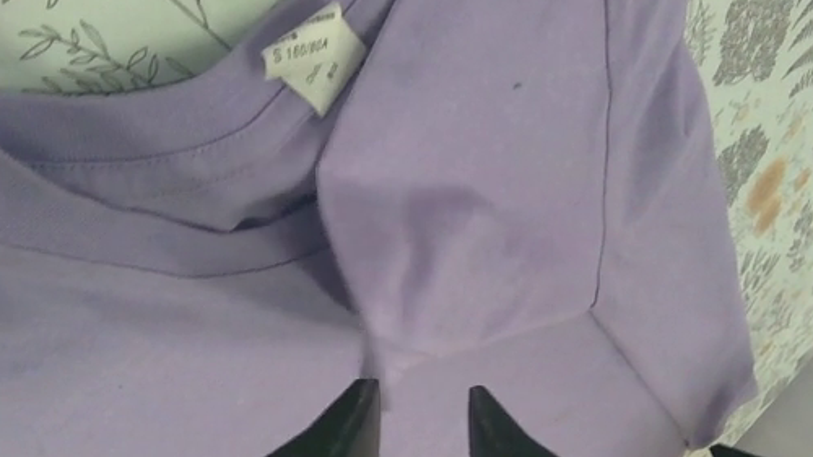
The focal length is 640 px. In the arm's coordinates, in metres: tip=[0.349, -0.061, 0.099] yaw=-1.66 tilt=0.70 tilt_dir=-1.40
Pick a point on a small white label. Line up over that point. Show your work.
Small white label: at (319, 54)
Spot straight below the gripper: (256, 241)
Error right in the picture ≈ 0.026 m
Error up in the picture ≈ 0.053 m
Picture right, in the arm's axes = (cos(yaw), sin(yaw)) = (cos(-1.66), sin(-1.66)) = (-0.089, -0.996)
Picture up, in the arm's axes = (-sin(yaw), cos(yaw)) = (0.996, -0.089)
Move = error right * picture right + error up * picture up = 0.026 * (-0.089, -0.996) + 0.053 * (0.996, -0.089) = (0.050, -0.031) m
Goal = tip + move = (0.349, -0.061) + (0.050, -0.031) = (0.399, -0.092) m
Distance to move = sqrt(0.050^2 + (-0.031)^2) = 0.059 m
Lined up already (within 0.02 m)? 0.059 >= 0.02, so no
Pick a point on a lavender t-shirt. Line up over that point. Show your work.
Lavender t-shirt: at (161, 270)
Spot straight below the gripper: (256, 241)
Error right in the picture ≈ -0.028 m
Error up in the picture ≈ 0.000 m
Picture right, in the arm's axes = (cos(yaw), sin(yaw)) = (cos(-1.66), sin(-1.66)) = (-0.089, -0.996)
Picture up, in the arm's axes = (-sin(yaw), cos(yaw)) = (0.996, -0.089)
Move = error right * picture right + error up * picture up = -0.028 * (-0.089, -0.996) + 0.000 * (0.996, -0.089) = (0.002, 0.028) m
Goal = tip + move = (0.349, -0.061) + (0.002, 0.028) = (0.351, -0.033) m
Distance to move = sqrt(0.002^2 + 0.028^2) = 0.028 m
Lined up already (within 0.02 m)? 0.028 >= 0.02, so no
